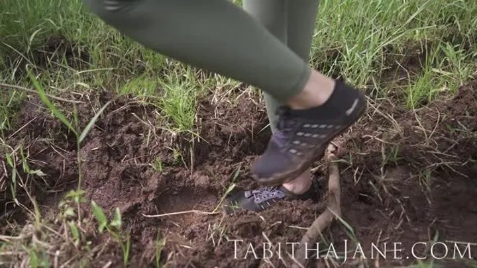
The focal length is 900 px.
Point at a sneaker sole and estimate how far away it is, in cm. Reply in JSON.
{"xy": [310, 161], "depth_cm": 158.4}
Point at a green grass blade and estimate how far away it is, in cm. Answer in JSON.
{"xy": [50, 103], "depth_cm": 164.9}
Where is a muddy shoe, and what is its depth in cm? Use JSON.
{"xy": [306, 135], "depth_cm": 155.3}
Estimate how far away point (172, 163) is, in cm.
195.3
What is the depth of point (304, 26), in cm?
170.0
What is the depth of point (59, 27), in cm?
227.8
